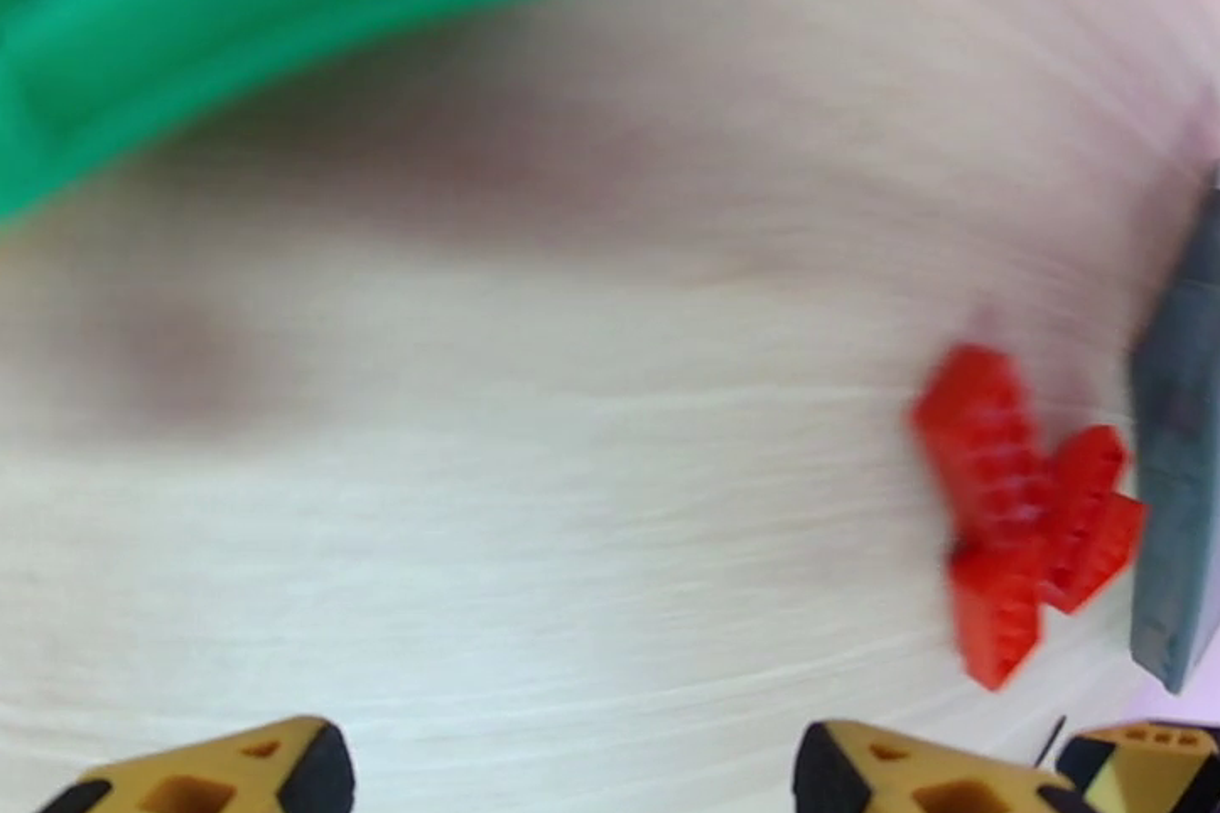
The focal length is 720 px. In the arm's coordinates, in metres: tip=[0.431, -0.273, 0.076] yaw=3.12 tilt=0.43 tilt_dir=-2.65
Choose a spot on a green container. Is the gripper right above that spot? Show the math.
Green container: pixel (71, 21)
Going straight down, the gripper lands at: (466, 563)
Gap right in the image ≈ -0.059 m
Gap up in the image ≈ 0.100 m
Image right, in the arm's axes = (cos(yaw), sin(yaw)) = (cos(3.12), sin(3.12)) = (-1.000, 0.022)
Image up, in the arm's axes = (-sin(yaw), cos(yaw)) = (-0.022, -1.000)
Move = gap right × image right + gap up × image up = -0.059 × (-1.000, 0.022) + 0.100 × (-0.022, -1.000) = (0.057, -0.101) m
Goal = tip + move = (0.431, -0.273) + (0.057, -0.101) = (0.488, -0.374) m
Length of the move = √(0.057² + (-0.101)²) = 0.116 m
Lined up (within 0.02 m)? 0.116 ≥ 0.02, so no
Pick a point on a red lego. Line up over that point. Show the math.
Red lego: pixel (972, 415)
Going straight down, the gripper lands at: (466, 563)
Gap right in the image ≈ 0.130 m
Gap up in the image ≈ 0.025 m
Image right, in the arm's axes = (cos(yaw), sin(yaw)) = (cos(3.12), sin(3.12)) = (-1.000, 0.022)
Image up, in the arm's axes = (-sin(yaw), cos(yaw)) = (-0.022, -1.000)
Move = gap right × image right + gap up × image up = 0.130 × (-1.000, 0.022) + 0.025 × (-0.022, -1.000) = (-0.131, -0.022) m
Goal = tip + move = (0.431, -0.273) + (-0.131, -0.022) = (0.300, -0.295) m
Length of the move = √((-0.131)² + (-0.022)²) = 0.133 m
Lined up to begin with (within 0.02 m)? 0.133 ≥ 0.02, so no
